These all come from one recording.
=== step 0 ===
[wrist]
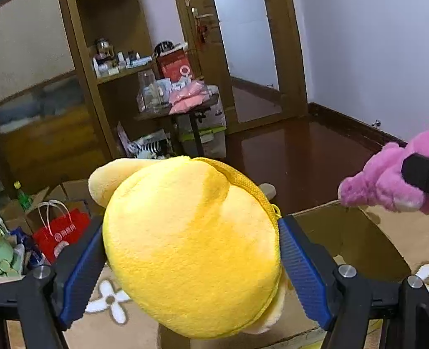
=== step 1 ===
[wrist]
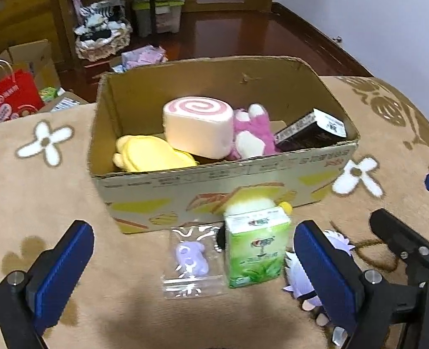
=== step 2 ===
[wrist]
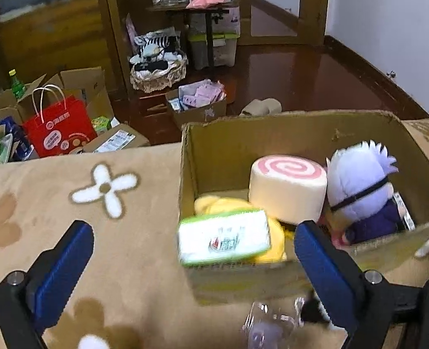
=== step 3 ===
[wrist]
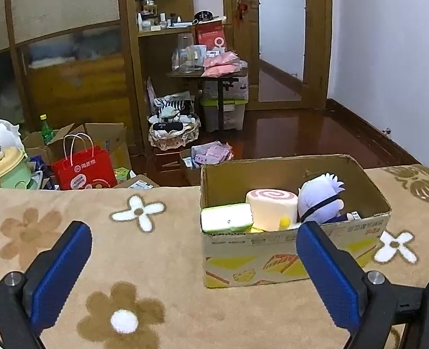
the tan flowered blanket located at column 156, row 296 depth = 12.1 in
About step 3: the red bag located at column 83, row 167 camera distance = 35.2 in
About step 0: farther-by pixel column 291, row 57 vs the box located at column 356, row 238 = 60.8 in
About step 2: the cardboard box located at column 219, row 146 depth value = 10.3 in
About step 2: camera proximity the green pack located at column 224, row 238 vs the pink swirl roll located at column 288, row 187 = The green pack
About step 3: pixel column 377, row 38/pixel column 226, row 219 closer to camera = Pixel column 226, row 219
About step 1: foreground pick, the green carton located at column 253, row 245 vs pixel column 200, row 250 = The green carton located at column 253, row 245
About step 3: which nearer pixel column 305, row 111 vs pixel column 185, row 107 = Pixel column 185, row 107
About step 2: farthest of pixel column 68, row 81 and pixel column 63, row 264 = Pixel column 68, row 81
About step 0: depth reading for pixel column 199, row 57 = 65.6 in
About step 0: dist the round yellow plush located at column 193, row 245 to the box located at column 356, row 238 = 10.9 in
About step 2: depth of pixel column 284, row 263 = 5.9 in
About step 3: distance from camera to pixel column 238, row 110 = 63.6 in
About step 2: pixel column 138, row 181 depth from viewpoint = 12.9 in
